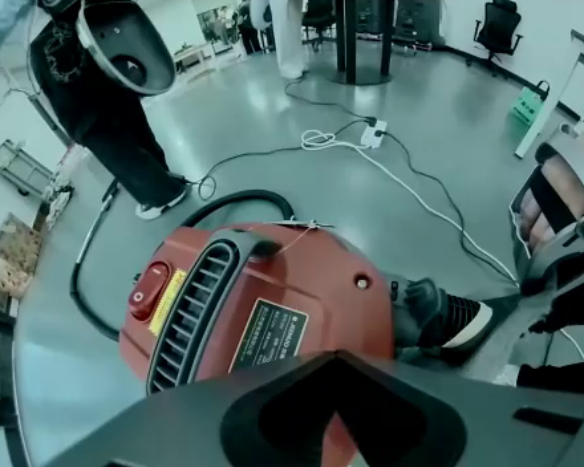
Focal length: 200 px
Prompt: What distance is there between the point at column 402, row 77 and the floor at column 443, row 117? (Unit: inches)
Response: 30.2

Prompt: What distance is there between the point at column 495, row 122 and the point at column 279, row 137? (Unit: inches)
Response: 53.8

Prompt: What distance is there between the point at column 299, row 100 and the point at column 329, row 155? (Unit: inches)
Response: 28.6

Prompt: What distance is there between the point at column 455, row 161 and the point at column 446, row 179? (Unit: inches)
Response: 6.3

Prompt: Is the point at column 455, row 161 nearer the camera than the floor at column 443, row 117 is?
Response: Yes.

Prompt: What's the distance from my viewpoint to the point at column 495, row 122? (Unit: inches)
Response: 32.0

